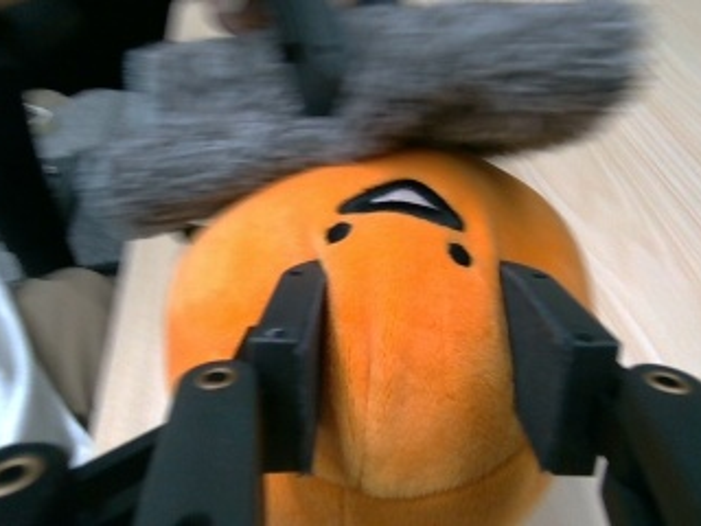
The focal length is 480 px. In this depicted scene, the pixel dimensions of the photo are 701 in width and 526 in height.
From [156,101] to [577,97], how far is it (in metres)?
0.12

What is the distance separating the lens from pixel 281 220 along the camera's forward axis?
102mm

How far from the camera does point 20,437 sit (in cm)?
25.2

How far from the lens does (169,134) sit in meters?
0.14

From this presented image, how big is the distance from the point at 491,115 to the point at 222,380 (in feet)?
0.31

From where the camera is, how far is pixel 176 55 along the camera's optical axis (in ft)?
0.51

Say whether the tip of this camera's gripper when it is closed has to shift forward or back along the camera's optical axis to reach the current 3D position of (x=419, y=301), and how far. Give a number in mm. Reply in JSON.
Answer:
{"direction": "back", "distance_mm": 27}

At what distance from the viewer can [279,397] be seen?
0.07 metres

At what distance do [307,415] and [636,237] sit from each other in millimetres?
221

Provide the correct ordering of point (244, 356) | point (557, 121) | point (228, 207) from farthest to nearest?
point (228, 207) → point (557, 121) → point (244, 356)

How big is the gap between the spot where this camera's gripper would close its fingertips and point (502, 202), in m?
0.04

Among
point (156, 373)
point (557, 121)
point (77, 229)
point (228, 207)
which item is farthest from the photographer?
point (77, 229)

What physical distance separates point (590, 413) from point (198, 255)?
8.2cm

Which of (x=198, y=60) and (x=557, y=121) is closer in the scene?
(x=557, y=121)

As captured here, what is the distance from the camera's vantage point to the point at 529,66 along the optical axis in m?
0.11

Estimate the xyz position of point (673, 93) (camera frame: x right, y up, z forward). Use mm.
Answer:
(215, 113, 307)

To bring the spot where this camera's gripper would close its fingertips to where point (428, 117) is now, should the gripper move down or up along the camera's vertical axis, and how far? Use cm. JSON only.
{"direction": "up", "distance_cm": 4.1}

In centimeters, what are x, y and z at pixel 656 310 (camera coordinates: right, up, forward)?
(13.5, -2.1, 20.5)

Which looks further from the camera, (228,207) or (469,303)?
(228,207)

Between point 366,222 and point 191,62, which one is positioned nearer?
point 366,222

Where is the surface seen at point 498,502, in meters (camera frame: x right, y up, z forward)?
(0.026, -0.043, 0.084)

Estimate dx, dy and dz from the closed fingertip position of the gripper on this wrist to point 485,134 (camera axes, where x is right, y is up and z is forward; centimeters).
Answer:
(2.0, 3.8, 0.2)

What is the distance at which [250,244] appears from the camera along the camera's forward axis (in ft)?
0.33

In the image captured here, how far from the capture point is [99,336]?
0.31 m

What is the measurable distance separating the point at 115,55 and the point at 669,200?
1.32 meters

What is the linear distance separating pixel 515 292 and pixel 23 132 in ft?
1.48

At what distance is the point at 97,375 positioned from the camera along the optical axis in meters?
0.30
